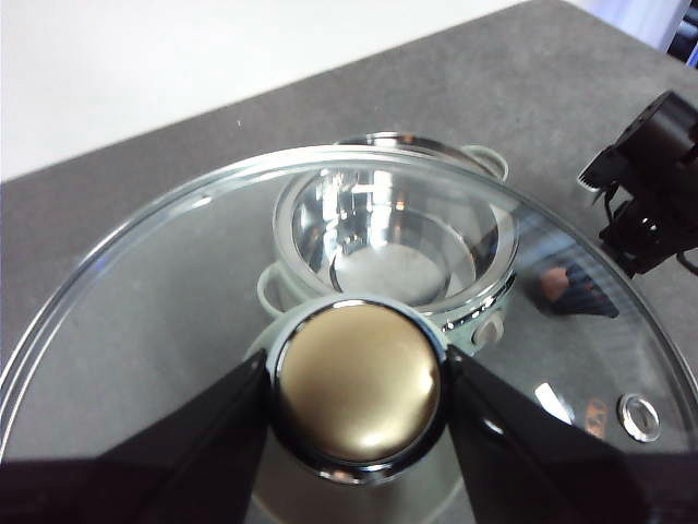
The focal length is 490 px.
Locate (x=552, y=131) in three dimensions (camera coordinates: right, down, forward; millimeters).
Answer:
(300, -201, 765)

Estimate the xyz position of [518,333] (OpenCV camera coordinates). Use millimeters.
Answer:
(174, 77, 535)

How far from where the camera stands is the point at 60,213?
2.171 ft

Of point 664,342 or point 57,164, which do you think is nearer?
point 664,342

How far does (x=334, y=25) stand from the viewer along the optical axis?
829 millimetres

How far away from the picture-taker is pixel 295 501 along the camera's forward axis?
0.400ft

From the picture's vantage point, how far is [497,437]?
0.09 m

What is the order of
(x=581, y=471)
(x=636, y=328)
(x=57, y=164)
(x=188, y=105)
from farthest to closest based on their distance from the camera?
(x=188, y=105) → (x=57, y=164) → (x=636, y=328) → (x=581, y=471)

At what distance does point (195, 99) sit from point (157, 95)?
59mm

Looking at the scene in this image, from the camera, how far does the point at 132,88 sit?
0.71m

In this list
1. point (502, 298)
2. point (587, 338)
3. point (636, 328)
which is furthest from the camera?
point (587, 338)

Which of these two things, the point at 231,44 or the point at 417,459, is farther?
the point at 231,44

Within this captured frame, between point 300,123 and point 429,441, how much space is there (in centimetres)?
72.5

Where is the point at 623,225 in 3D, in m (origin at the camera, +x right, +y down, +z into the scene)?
(0.247, -0.035, 0.463)

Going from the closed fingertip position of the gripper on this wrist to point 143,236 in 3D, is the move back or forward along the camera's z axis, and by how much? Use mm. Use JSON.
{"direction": "forward", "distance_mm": 52}

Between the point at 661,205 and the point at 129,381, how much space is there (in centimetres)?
52.4

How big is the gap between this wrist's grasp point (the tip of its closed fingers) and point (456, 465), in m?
0.04

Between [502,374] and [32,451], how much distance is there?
0.45 metres

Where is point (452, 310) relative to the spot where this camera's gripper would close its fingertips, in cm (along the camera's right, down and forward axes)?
(8.6, 1.6, 31.3)

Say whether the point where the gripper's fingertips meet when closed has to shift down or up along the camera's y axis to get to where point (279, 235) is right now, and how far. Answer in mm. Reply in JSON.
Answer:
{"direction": "up", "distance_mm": 51}

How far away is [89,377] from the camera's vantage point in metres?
0.52

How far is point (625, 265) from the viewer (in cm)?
48.8

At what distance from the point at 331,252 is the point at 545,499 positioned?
0.41 metres

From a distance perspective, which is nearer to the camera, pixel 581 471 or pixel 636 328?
pixel 581 471

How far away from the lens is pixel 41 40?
60.4 cm

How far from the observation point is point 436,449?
13.2cm
